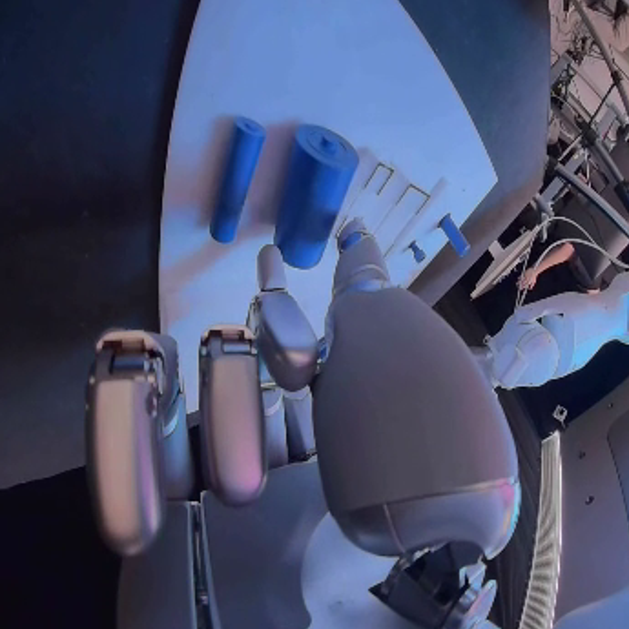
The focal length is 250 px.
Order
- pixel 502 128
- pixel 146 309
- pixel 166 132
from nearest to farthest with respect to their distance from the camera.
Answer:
pixel 166 132, pixel 146 309, pixel 502 128

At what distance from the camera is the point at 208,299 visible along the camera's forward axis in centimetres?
17.1

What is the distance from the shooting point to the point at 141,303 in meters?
0.14

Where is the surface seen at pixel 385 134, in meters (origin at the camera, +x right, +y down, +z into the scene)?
(0.045, -0.094, 0.140)

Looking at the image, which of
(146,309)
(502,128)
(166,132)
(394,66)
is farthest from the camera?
(502,128)

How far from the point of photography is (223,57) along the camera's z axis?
7.1 centimetres

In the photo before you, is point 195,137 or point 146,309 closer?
point 195,137

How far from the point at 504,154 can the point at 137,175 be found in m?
0.38

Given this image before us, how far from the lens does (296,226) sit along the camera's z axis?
0.13m

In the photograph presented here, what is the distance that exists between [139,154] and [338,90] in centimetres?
9.6

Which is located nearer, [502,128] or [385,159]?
[385,159]

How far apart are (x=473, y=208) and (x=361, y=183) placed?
268mm

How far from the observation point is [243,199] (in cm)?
10.9

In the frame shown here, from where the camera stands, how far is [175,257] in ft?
0.42

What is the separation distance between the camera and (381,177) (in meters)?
0.15

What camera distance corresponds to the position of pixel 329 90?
0.10 m

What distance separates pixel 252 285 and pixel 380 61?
0.15m

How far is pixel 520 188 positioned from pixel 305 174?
54.2 cm

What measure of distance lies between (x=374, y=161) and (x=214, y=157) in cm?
9.7

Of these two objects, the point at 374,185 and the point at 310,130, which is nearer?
the point at 310,130

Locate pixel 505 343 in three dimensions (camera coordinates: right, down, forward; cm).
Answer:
(33.9, 4.1, 35.4)

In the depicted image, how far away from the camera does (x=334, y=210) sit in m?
0.12

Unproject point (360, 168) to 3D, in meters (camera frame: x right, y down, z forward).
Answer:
(0.028, -0.074, 0.143)
